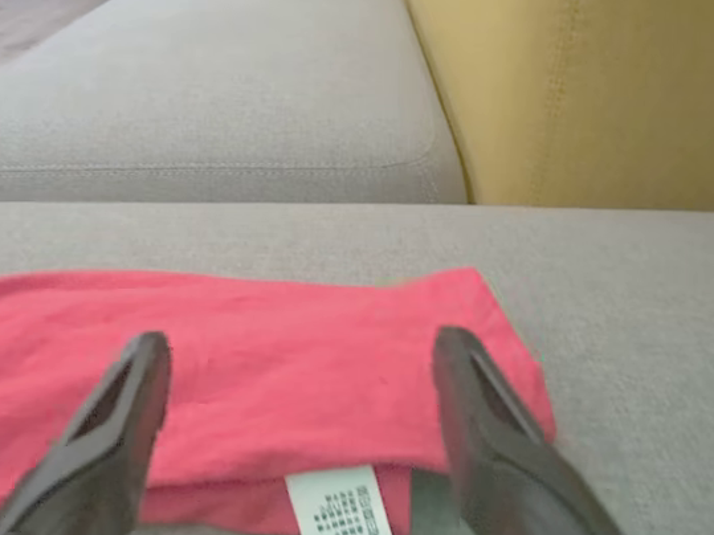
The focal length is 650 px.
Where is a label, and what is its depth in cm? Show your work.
Pixel: (345, 522)
Edges: (300, 532), (384, 508)
Size in pixels = √((384 − 300)² + (532 − 508)²) = 87 px
Actual size ≈ 2.5 cm
Depth = focal length × actual size / size in pixels = 650 × 2.5 / 87 = 18.7 cm
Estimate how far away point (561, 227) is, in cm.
36.9
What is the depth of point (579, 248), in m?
0.345
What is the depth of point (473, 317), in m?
0.239
